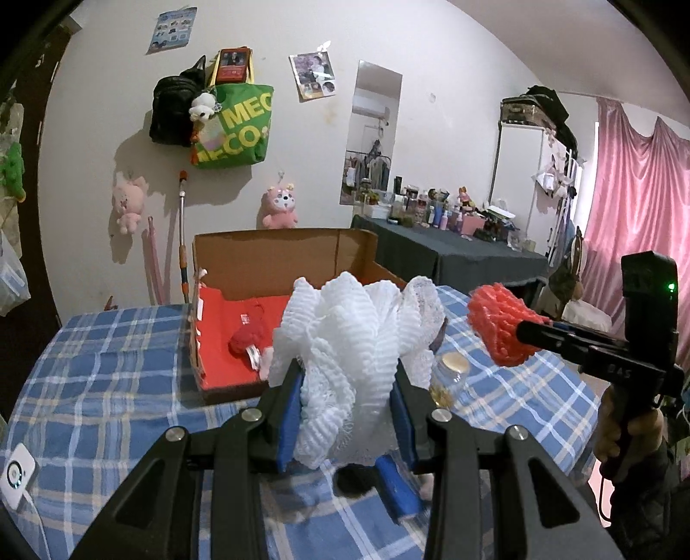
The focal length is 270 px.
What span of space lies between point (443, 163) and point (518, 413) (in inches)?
67.12

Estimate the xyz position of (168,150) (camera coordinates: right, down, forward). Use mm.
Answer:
(-806, -676, 865)

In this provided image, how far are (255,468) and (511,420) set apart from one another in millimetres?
365

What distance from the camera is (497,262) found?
112.2 centimetres

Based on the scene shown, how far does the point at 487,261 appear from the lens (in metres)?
1.07

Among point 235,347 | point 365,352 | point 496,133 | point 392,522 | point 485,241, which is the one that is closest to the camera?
point 365,352

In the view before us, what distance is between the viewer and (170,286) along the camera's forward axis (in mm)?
1151

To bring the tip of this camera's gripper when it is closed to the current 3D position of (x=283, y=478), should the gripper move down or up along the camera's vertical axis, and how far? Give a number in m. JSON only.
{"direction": "down", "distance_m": 0.136}

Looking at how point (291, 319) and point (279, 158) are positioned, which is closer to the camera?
point (291, 319)

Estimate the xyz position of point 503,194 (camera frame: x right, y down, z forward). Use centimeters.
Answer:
(125.5, -83.3, 172.3)

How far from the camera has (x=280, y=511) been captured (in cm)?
17.3

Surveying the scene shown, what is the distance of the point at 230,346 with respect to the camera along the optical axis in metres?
0.36

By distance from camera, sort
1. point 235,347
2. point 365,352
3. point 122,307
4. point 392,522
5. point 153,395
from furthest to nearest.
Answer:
point 122,307
point 235,347
point 153,395
point 392,522
point 365,352

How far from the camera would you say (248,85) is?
2.502ft

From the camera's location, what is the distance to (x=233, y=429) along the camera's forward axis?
0.229 feet

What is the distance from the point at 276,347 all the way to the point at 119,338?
1.346ft

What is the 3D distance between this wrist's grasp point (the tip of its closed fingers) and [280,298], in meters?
0.42

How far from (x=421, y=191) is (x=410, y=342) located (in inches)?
66.72

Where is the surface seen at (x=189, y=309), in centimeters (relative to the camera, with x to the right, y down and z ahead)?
(-29.9, 2.0, 44.3)

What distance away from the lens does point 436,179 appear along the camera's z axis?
1.58 meters

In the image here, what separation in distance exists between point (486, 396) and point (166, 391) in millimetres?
442

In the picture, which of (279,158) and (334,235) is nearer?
(334,235)

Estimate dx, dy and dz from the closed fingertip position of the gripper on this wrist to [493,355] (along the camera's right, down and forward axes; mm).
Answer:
(120, 11, 57)

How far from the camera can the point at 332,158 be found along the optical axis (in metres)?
1.25

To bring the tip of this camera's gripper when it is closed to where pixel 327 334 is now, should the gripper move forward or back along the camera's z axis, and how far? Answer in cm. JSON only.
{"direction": "back", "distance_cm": 2.3}

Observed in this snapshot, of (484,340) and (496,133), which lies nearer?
(484,340)

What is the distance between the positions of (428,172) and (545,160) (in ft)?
3.15
